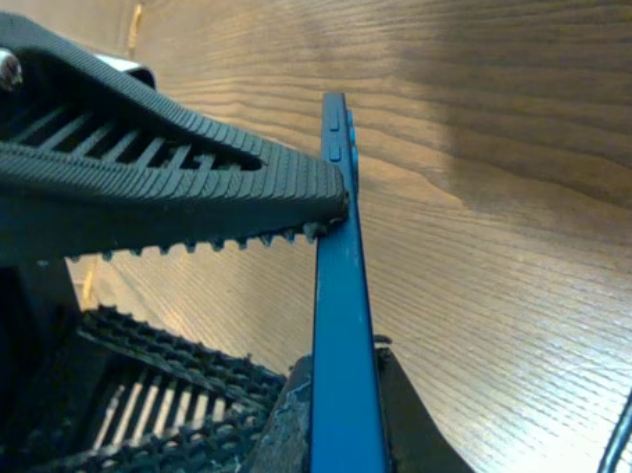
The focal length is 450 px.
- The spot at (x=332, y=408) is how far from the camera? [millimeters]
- The camera is separated from the spot at (x=332, y=408) by 66 mm.
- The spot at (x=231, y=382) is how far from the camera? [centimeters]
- The spot at (x=231, y=382) lies at roughly 12.4 cm from the camera.
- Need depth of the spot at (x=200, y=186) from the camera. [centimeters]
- The depth of the spot at (x=200, y=186) is 6.5 cm.
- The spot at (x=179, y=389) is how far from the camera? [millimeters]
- The distance from the camera to the spot at (x=179, y=389) is 126 mm.
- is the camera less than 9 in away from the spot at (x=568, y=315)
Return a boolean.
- True
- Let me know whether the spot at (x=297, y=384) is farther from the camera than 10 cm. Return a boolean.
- False
